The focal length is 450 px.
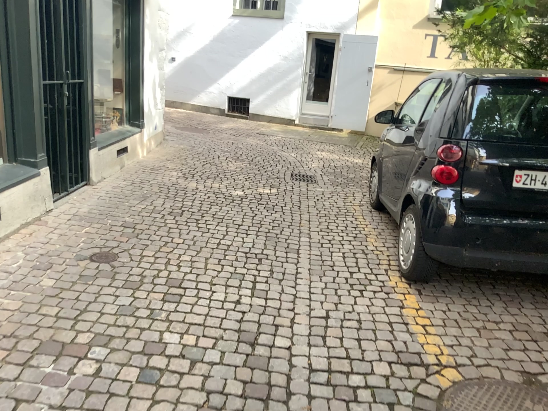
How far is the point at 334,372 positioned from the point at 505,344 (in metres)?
1.08

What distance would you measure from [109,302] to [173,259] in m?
0.75

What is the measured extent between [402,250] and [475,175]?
80cm

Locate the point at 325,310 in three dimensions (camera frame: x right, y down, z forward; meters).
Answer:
(0.35, 0.66, 2.85)

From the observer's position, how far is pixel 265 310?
279 cm

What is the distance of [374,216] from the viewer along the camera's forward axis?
15.9ft

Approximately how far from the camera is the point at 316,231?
4324mm

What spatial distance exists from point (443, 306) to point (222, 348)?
1.53 m

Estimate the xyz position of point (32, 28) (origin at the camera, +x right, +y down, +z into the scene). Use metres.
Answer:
(-1.80, -1.35, 3.45)

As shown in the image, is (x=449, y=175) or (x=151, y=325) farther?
(x=449, y=175)

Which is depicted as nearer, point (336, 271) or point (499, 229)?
point (499, 229)

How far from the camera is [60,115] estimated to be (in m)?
4.10

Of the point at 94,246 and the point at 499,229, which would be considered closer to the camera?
the point at 499,229

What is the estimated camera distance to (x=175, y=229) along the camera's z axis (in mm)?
3926

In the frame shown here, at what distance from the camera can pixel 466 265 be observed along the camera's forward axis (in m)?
2.97

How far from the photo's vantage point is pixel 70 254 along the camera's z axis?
316 centimetres

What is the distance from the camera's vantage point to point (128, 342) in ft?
7.52

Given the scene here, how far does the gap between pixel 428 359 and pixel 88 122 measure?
3944mm

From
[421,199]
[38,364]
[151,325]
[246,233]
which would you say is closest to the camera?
[38,364]

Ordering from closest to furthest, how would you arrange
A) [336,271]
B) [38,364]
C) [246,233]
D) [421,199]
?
[38,364]
[421,199]
[336,271]
[246,233]

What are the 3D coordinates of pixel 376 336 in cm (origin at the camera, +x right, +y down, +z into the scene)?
(61, 75, 260)

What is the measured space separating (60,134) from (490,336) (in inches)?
150

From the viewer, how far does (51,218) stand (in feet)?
12.4
